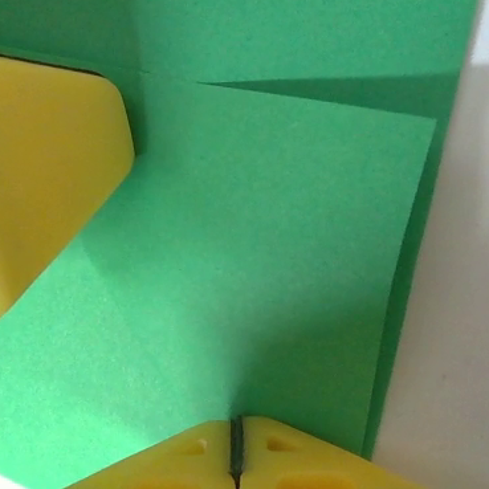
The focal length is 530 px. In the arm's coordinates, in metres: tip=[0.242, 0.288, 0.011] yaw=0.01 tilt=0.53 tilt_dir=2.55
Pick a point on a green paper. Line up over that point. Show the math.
Green paper: at (216, 296)
Where the gripper would land: (243, 442)
Gap right in the picture ≈ -0.004 m
Gap up in the picture ≈ 0.028 m
Picture right, in the arm's axes = (cos(yaw), sin(yaw)) = (cos(0.01), sin(0.01)) = (1.000, 0.010)
Picture up, in the arm's axes = (-sin(yaw), cos(yaw)) = (-0.010, 1.000)
Move = gap right × picture right + gap up × picture up = -0.004 × (1.000, 0.010) + 0.028 × (-0.010, 1.000) = (-0.004, 0.028) m
New position = tip + move = (0.242, 0.288) + (-0.004, 0.028) = (0.238, 0.316) m
Length of the move = √((-0.004)² + 0.028²) = 0.028 m
Lined up before the move (within 0.02 m)? 0.028 ≥ 0.02, so no
